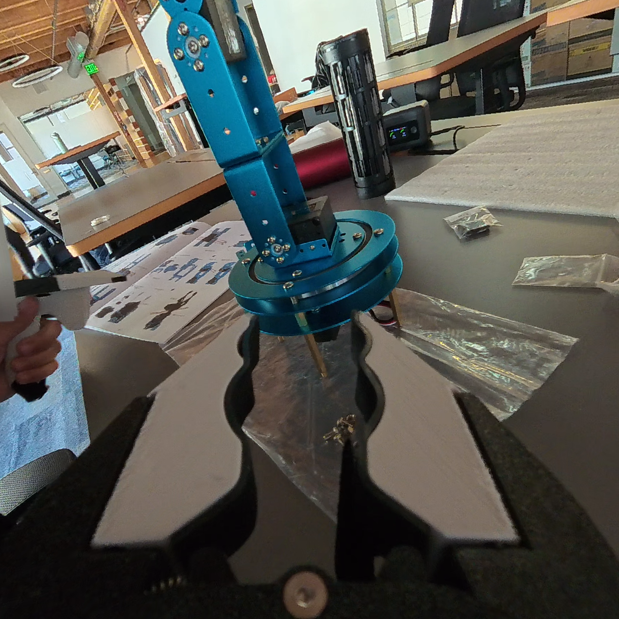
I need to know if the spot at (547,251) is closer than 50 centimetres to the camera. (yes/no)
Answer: Yes
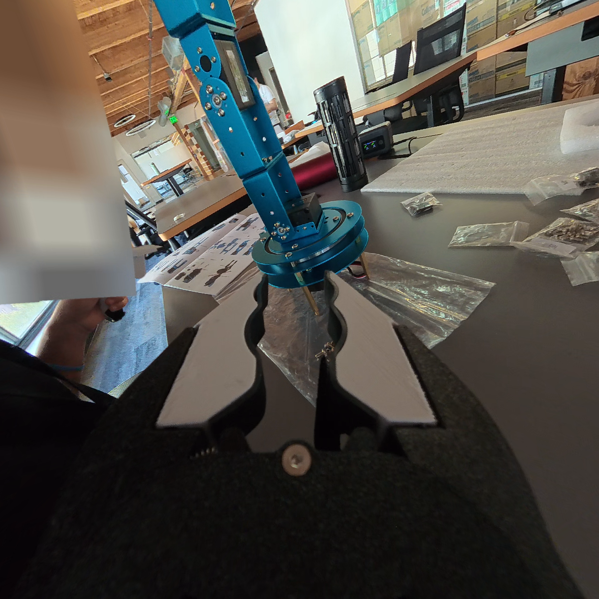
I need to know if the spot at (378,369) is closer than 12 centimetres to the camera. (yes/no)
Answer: Yes
